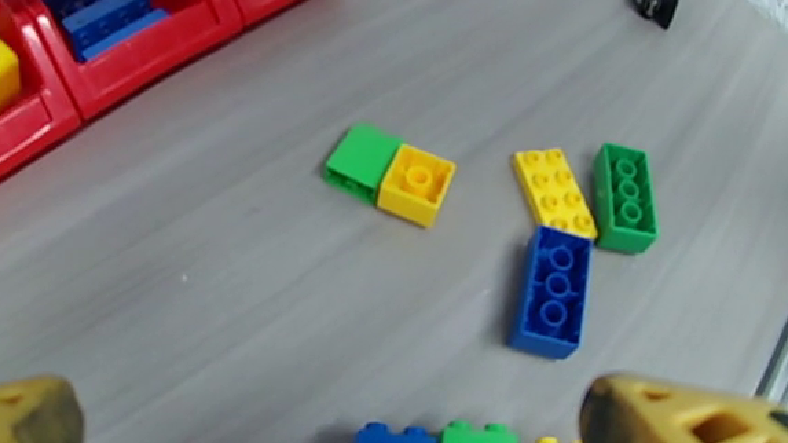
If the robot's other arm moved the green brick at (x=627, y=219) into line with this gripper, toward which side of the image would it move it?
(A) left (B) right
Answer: A
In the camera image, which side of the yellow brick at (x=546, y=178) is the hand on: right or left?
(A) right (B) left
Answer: B
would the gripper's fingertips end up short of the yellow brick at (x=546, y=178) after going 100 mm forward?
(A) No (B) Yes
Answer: B
